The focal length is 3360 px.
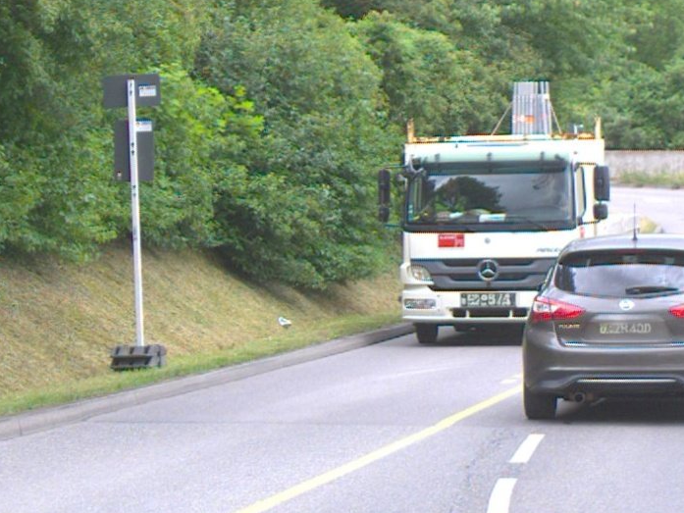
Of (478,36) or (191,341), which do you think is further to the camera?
(478,36)

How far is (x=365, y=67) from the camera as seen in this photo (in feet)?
164

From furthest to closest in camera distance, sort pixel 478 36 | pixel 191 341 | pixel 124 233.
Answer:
1. pixel 478 36
2. pixel 124 233
3. pixel 191 341

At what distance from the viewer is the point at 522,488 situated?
2039 cm

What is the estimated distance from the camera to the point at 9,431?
80.9 feet

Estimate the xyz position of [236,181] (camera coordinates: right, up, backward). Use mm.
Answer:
(-1373, 975, -44275)

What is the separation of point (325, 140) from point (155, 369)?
15747mm

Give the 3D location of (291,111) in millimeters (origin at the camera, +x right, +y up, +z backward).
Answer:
(-695, 2000, -46649)

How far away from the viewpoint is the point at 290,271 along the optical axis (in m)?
47.6

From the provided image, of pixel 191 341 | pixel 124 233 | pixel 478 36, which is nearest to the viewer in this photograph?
pixel 191 341

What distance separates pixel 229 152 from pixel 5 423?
19911mm

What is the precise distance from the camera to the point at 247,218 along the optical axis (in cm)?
4673

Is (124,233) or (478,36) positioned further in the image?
(478,36)

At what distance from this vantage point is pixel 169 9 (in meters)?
35.8

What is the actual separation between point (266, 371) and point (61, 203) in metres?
4.95

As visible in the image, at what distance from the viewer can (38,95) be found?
36.5 m

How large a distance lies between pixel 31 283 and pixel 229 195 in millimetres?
9191

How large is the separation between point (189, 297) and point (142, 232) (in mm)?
2614

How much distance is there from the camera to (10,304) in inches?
1339

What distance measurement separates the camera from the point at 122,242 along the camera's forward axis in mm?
38594

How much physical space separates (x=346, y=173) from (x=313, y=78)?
2054 millimetres

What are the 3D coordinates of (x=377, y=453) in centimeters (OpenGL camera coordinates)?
(24, -136, -2334)
